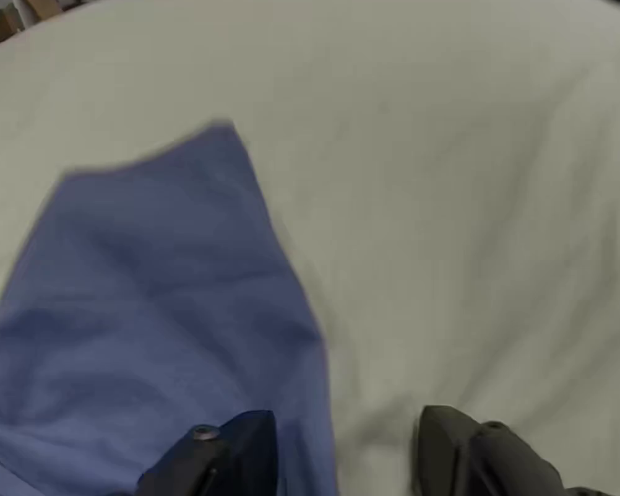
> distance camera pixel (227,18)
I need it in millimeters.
270 millimeters
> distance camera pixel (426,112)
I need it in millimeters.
159 millimeters
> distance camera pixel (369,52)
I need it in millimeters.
198 millimeters
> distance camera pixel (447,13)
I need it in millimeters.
235 millimeters
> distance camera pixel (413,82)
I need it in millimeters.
176 millimeters
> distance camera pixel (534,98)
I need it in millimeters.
159 millimeters
